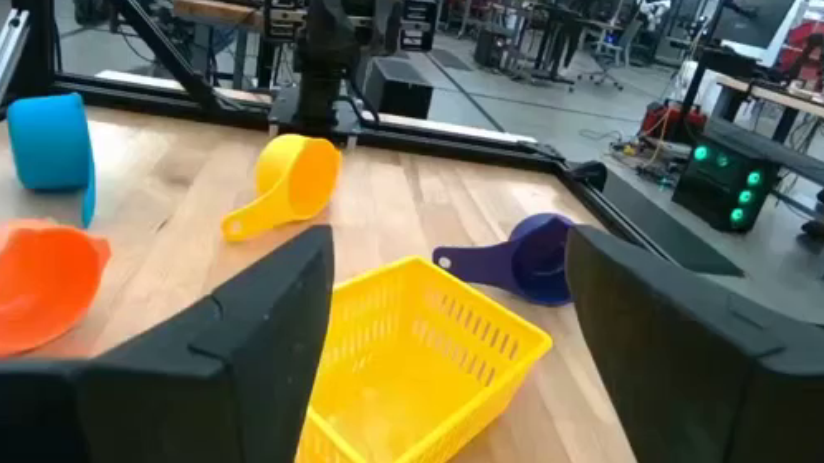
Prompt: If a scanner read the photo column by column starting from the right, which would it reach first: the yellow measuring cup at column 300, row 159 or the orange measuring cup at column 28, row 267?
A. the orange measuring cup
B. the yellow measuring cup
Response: B.

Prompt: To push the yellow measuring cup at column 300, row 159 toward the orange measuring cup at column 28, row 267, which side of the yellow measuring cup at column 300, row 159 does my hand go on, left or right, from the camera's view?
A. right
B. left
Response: A.

